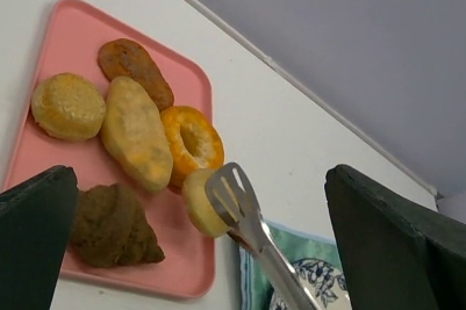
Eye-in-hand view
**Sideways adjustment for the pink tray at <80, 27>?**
147 millimeters to the left

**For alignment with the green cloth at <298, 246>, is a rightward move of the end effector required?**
yep

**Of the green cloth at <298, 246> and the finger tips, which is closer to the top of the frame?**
the finger tips

